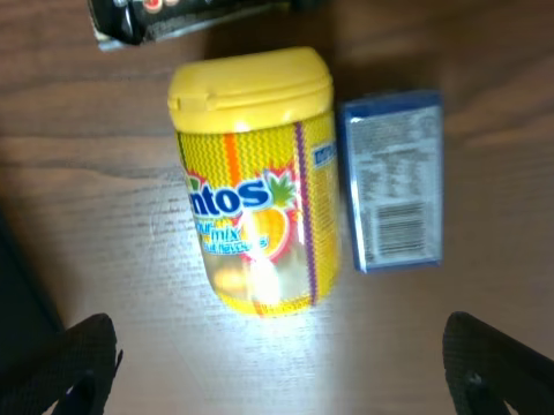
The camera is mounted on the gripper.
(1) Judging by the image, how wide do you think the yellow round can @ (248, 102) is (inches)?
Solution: It measures about 2.0 inches.
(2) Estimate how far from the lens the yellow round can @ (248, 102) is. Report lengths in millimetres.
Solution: It's about 110 millimetres away.
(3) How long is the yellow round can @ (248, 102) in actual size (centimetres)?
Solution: Estimated 8.9 centimetres.
